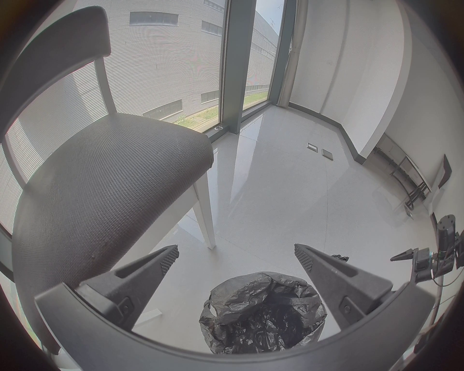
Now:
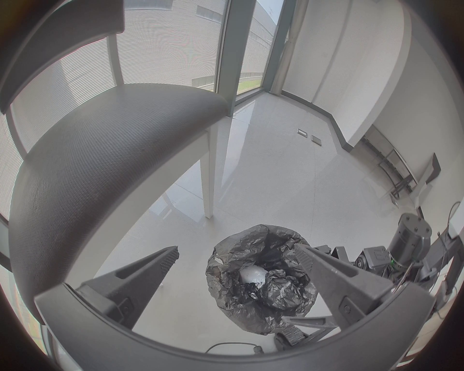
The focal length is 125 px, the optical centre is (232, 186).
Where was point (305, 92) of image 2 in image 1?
[313, 103]
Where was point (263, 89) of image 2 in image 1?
[270, 102]
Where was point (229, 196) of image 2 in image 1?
[234, 224]
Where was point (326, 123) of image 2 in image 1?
[336, 134]
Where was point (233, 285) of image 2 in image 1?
[227, 335]
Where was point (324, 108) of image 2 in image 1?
[333, 118]
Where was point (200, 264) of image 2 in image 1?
[199, 294]
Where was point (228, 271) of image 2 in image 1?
[222, 323]
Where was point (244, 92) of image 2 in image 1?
[251, 107]
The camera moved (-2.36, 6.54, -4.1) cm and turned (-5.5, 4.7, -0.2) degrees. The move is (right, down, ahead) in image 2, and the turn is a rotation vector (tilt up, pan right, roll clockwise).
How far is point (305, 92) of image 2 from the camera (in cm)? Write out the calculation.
Match in image 1: (313, 103)
Lens distortion: too large to triangulate
Depth by eye ≈ 179.2 cm
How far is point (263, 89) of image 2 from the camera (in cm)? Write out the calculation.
Match in image 1: (270, 102)
Lens distortion: too large to triangulate
Depth by eye ≈ 178.2 cm
